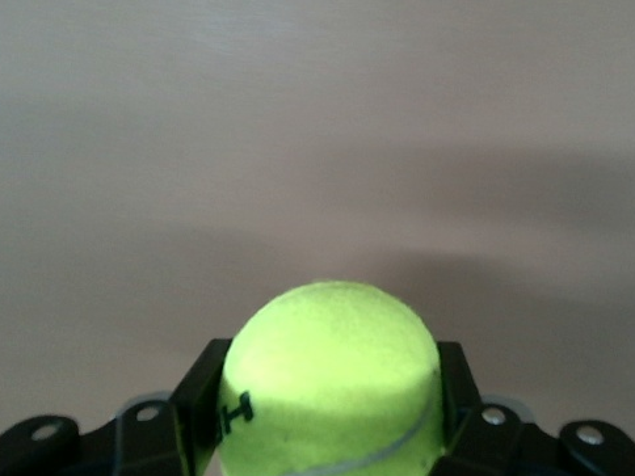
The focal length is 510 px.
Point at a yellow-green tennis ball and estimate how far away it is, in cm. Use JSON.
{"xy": [329, 404], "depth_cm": 11.4}
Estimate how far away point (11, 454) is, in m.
0.099
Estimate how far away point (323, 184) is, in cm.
22.8
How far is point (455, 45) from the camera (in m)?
0.214
